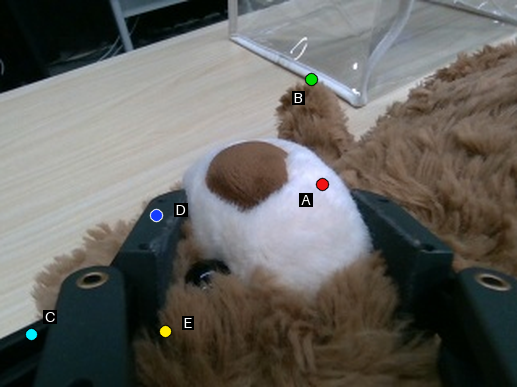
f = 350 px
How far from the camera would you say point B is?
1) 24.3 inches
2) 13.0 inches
2
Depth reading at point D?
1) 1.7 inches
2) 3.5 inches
2
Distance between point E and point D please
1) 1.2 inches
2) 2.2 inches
1
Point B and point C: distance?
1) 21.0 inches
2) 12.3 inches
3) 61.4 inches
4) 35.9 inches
2
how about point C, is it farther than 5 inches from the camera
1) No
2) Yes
1
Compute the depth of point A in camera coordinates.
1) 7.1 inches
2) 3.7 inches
2
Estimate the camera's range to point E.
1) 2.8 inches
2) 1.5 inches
1
